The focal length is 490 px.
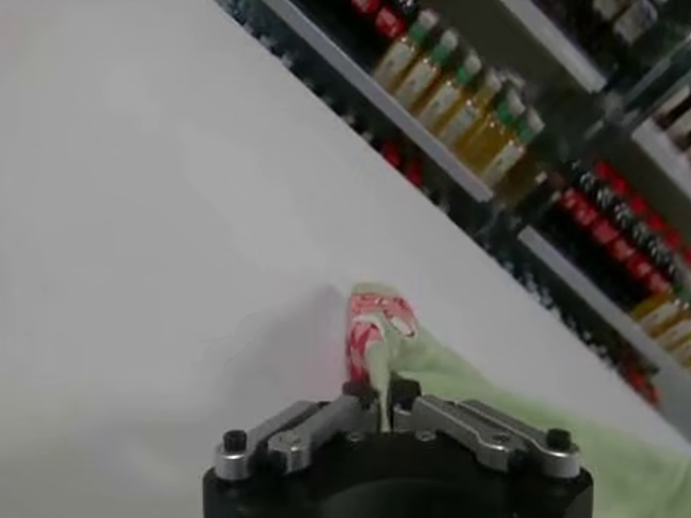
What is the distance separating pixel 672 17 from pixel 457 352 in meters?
1.134

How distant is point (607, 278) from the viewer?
133.2 centimetres

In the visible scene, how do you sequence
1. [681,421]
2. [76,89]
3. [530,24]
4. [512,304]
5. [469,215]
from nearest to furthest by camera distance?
[76,89]
[512,304]
[530,24]
[469,215]
[681,421]

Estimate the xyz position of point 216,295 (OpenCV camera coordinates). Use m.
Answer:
(-0.064, 0.018, 0.242)

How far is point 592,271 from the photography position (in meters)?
1.328

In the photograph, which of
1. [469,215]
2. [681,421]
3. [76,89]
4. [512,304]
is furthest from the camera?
[681,421]

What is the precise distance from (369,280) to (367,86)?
93.9 cm

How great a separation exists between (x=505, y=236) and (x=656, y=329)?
55.6 centimetres

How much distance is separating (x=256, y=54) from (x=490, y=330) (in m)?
0.358

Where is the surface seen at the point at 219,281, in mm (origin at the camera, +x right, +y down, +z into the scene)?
(-64, 12, 249)

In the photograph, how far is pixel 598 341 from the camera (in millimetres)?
1569

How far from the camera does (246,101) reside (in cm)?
41.2

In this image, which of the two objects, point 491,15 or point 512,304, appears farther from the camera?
point 491,15

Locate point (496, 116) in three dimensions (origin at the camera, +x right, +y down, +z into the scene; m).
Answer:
(0.375, -0.353, 1.213)

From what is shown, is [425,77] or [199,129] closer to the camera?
[199,129]

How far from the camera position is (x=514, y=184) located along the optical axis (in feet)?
3.943

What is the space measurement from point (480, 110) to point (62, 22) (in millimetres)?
1049

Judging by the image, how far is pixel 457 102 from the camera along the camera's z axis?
3.932 feet

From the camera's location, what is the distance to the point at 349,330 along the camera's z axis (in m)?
0.292

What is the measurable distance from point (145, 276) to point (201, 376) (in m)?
0.053

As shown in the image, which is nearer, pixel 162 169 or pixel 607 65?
pixel 162 169

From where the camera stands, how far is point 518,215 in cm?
118.1

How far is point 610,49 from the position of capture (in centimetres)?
113.7
